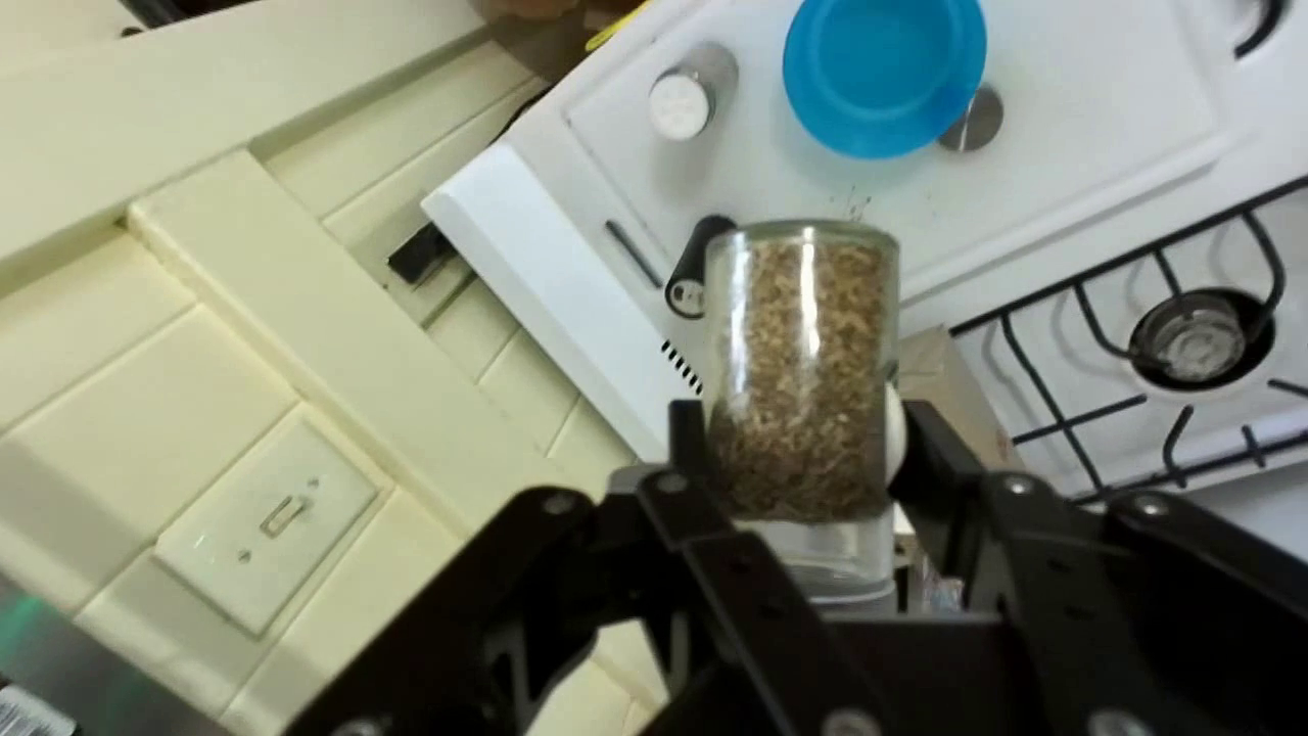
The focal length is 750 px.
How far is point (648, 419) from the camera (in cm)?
66.6
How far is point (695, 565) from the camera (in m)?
0.10
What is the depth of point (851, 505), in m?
0.15
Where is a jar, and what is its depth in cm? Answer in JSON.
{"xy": [803, 352], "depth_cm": 14.4}
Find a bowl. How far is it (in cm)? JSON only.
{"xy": [882, 131], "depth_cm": 50.4}
